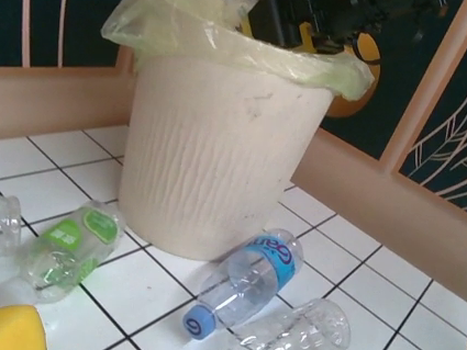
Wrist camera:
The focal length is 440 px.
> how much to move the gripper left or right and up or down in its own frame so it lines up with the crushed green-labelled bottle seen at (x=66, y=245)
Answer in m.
Left: 0.191m; down: 0.193m
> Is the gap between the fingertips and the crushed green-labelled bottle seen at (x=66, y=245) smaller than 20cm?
No
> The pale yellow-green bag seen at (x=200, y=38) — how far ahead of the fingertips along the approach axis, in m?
About 0.384m
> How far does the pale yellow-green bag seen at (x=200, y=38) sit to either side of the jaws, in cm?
Left: 5.4cm
